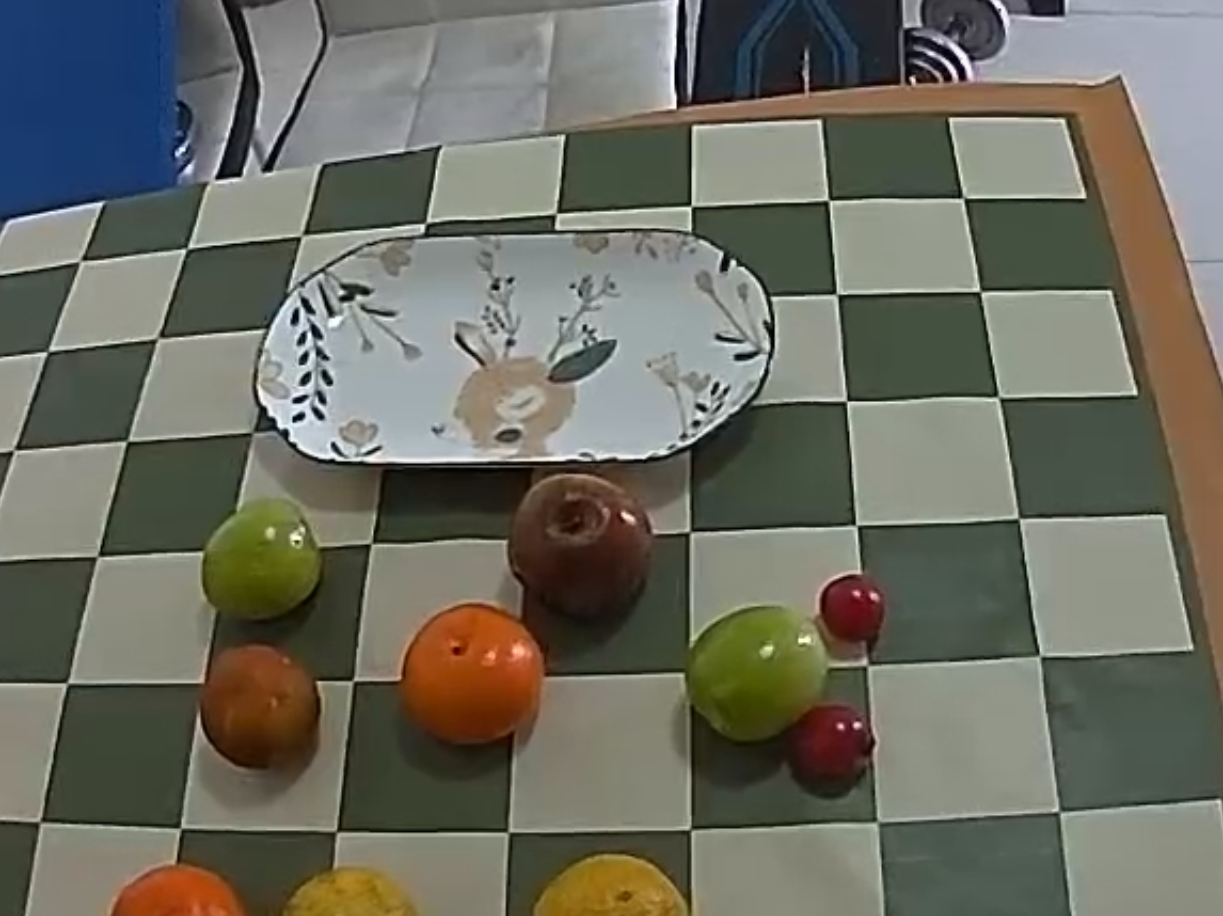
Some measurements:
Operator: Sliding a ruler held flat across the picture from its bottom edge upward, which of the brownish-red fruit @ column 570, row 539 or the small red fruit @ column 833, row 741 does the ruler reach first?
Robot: The small red fruit.
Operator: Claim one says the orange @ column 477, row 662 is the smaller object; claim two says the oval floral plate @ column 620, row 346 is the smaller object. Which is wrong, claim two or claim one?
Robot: Claim two.
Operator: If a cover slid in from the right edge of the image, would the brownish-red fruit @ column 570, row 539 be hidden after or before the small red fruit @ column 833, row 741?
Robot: After.
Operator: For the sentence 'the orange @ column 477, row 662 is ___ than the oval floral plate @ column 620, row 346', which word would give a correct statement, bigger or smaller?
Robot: Smaller.
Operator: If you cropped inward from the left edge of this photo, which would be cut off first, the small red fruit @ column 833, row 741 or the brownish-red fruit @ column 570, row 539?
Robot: The brownish-red fruit.
